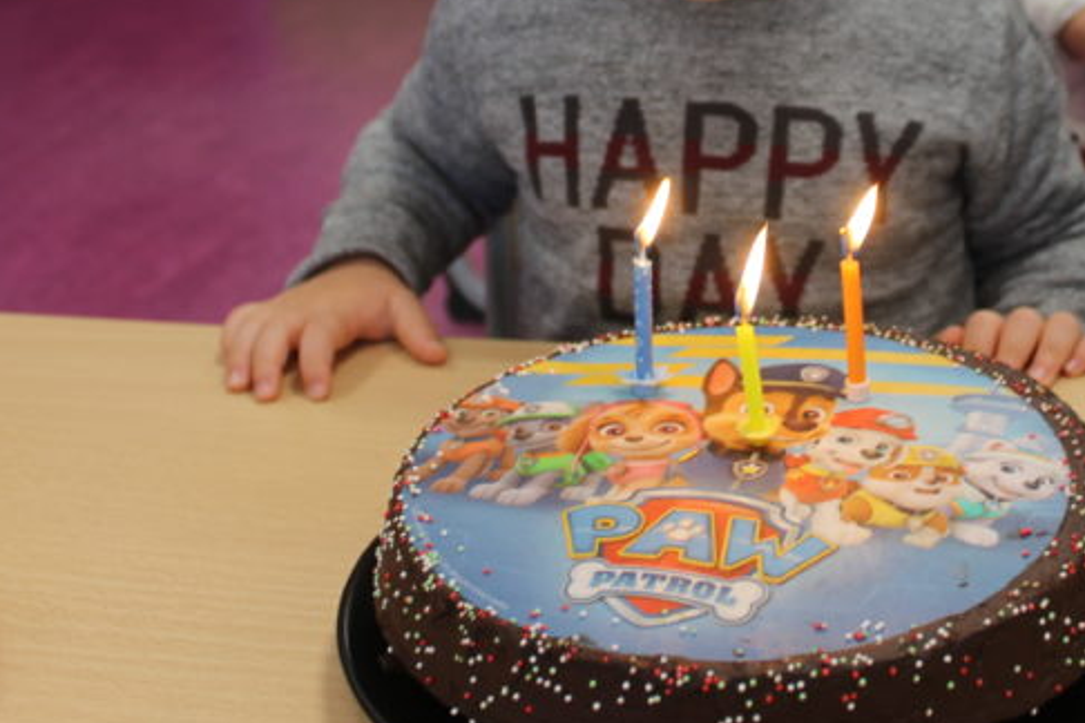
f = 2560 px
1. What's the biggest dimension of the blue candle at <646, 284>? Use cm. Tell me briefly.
7.3 cm, roughly.
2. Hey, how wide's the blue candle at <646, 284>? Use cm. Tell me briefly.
It's about 0.7 cm across.
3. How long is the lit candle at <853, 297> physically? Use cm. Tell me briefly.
Best guess, 7.7 cm.
